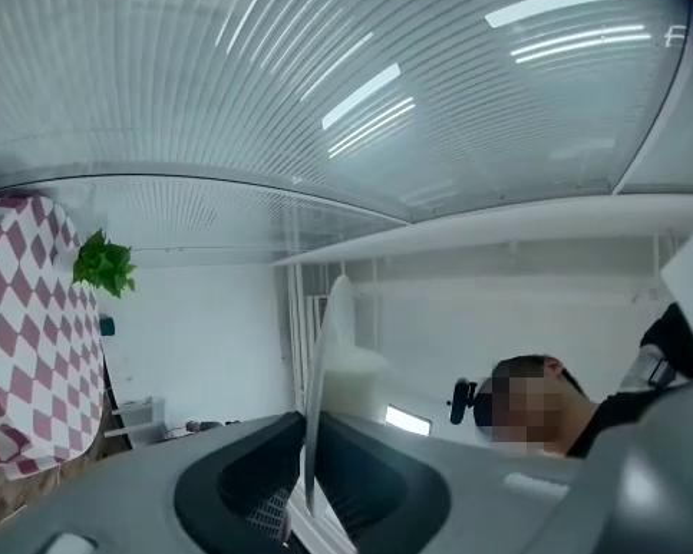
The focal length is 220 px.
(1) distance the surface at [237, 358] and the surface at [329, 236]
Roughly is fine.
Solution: Around 2.4 meters.
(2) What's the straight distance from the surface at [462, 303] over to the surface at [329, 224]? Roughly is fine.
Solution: Estimated: 1.7 meters.
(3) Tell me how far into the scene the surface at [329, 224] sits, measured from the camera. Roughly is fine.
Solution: The surface at [329, 224] sits about 1.4 meters away.
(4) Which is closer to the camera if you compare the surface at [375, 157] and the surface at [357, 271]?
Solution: The surface at [375, 157] is closer.
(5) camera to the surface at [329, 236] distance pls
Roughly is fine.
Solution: I'd say 1.7 meters.
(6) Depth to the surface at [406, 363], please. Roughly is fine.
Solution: About 2.6 meters from the camera.
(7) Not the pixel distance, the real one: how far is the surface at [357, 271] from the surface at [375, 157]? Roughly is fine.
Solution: That's roughly 2.6 meters.
